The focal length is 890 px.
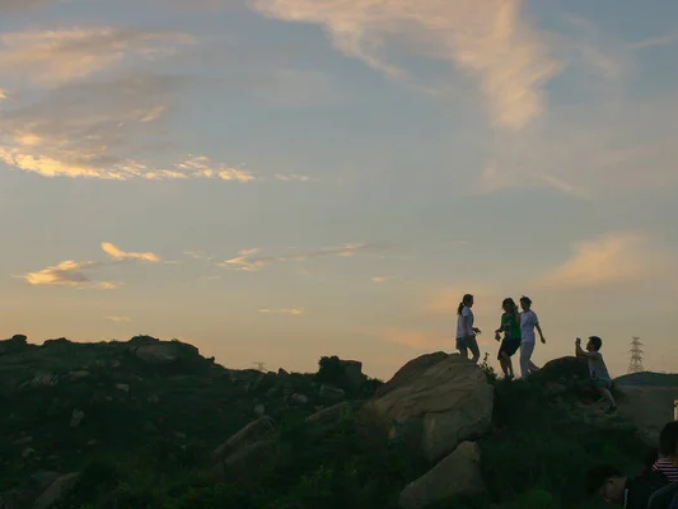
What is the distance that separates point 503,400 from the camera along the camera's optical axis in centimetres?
1914

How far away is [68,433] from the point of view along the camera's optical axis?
28.5m

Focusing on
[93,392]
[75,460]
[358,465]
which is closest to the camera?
[358,465]

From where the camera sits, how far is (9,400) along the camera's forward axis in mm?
31186

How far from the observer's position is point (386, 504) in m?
15.6

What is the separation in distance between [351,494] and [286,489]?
164 centimetres

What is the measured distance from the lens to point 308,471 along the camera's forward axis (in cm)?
1737

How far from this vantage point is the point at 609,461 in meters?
16.7

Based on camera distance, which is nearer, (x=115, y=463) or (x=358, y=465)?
(x=358, y=465)

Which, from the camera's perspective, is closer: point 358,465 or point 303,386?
point 358,465

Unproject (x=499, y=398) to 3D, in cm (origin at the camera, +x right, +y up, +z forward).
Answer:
(346, -312, 1920)

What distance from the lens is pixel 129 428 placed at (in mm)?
29684

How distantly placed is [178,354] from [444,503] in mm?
25981

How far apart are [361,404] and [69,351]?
22.9 metres

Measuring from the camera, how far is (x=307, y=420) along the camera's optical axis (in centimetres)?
2058

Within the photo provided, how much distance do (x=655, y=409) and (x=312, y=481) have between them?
8.32 meters

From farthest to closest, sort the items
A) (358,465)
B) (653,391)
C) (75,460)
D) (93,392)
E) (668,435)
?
1. (93,392)
2. (75,460)
3. (653,391)
4. (358,465)
5. (668,435)

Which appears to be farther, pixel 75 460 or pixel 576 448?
pixel 75 460

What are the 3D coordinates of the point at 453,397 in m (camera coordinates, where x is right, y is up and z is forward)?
(2.28, -2.86, 17.74)

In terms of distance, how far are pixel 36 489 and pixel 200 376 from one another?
1484 centimetres

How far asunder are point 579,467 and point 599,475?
10.4 metres

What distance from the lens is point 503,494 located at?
1556cm

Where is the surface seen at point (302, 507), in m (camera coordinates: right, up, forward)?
(-0.65, -4.45, 15.62)
